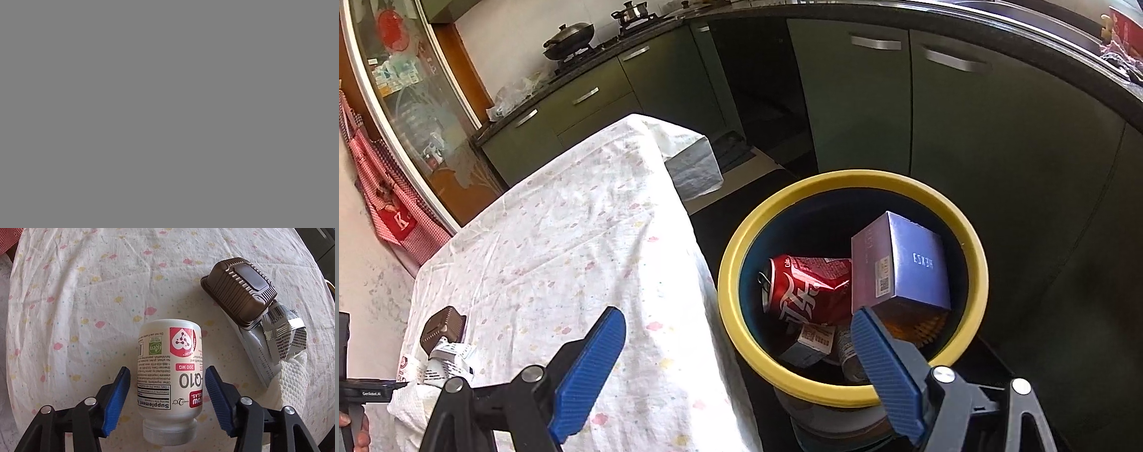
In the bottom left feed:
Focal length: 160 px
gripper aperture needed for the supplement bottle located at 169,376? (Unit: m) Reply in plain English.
The supplement bottle located at 169,376 has a width of 0.044 meters.
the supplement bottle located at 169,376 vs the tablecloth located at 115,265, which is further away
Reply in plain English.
Checking the supplement bottle located at 169,376 against the tablecloth located at 115,265, the farther from the camera turns out to be the tablecloth.
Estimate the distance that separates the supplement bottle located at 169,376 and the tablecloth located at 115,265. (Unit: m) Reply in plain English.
The supplement bottle located at 169,376 and the tablecloth located at 115,265 are 0.136 meters apart.
